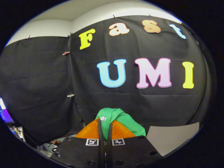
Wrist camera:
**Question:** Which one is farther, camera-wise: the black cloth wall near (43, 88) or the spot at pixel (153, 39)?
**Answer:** The black cloth wall near (43, 88)

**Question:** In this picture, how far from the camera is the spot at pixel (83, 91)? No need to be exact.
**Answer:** 99 cm

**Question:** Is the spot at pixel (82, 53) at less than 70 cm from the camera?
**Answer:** Nope

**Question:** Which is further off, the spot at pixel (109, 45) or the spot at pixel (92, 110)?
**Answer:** The spot at pixel (92, 110)

